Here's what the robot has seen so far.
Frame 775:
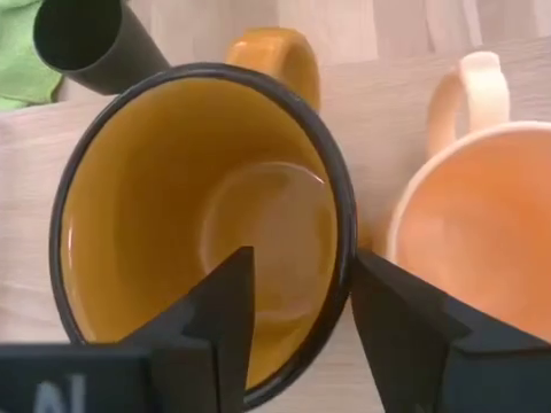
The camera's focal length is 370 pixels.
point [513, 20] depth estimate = 354 mm
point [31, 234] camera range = 232 mm
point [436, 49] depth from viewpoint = 359 mm
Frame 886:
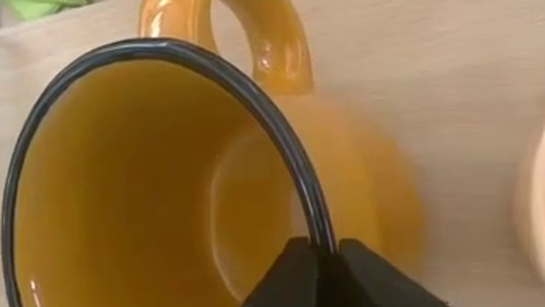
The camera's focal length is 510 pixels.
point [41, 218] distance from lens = 139 mm
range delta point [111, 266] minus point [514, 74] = -43 mm
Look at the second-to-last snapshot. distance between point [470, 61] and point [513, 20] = 291 mm
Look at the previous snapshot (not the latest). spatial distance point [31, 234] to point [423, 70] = 259 mm
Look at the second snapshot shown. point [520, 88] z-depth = 192 mm
